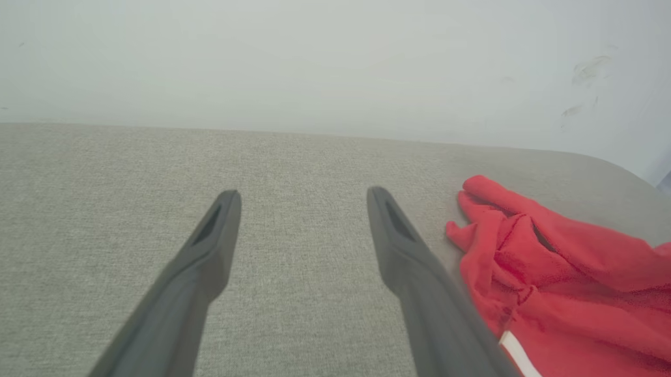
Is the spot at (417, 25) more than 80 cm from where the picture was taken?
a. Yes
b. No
b
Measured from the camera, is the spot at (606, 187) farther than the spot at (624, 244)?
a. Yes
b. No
a
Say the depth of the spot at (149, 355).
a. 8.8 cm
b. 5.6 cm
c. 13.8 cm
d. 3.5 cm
b
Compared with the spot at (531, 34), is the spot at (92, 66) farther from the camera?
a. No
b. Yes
a
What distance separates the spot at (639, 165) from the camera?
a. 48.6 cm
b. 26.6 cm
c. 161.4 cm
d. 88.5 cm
d
